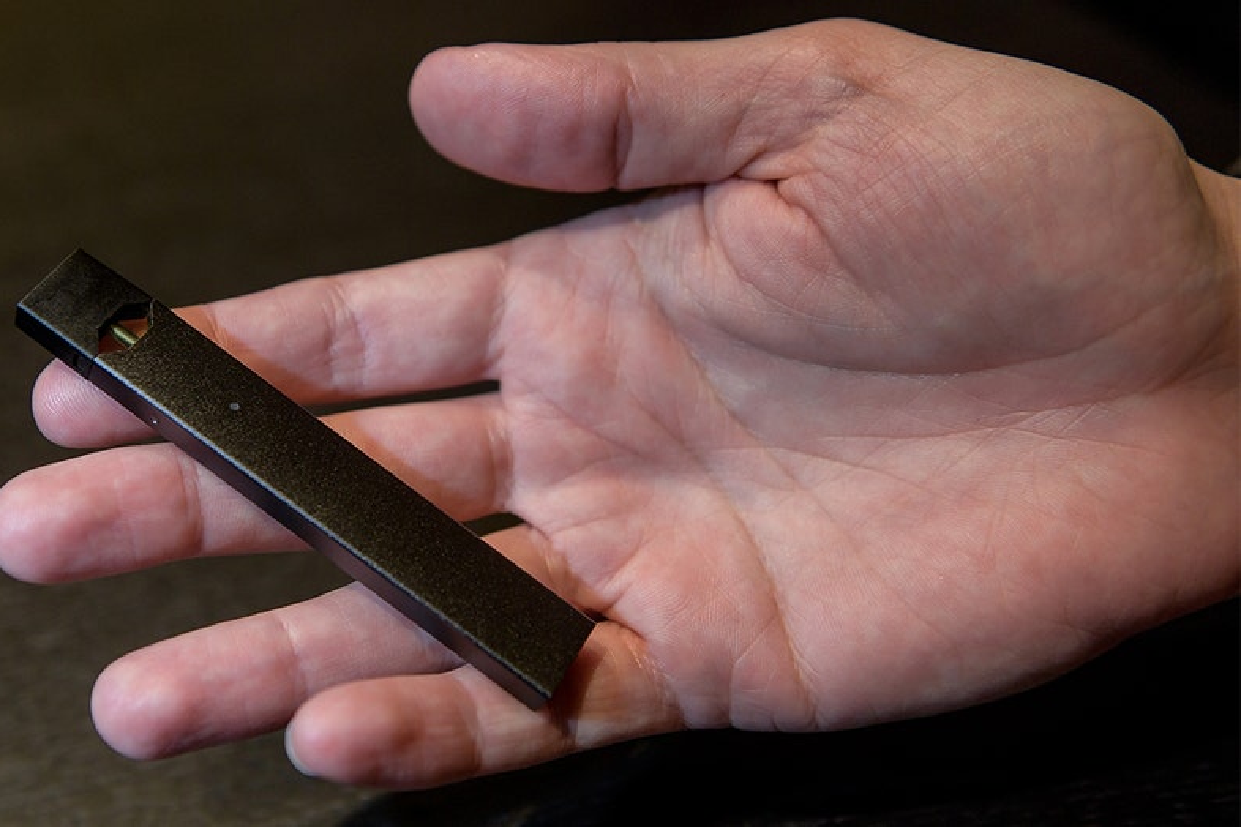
Give me the width of the black vape device, please. Use centimetres. Use a full sentence.

The black vape device measures 1.5 cm across.

Compute the depth of the black vape device in camera coordinates. Use centimetres. Use a full sentence.

The depth at the black vape device is 24.4 cm.

The length of the black vape device is what? Use centimetres. Use a full sentence.

At its longest, the black vape device measures roughly 9.2 cm.

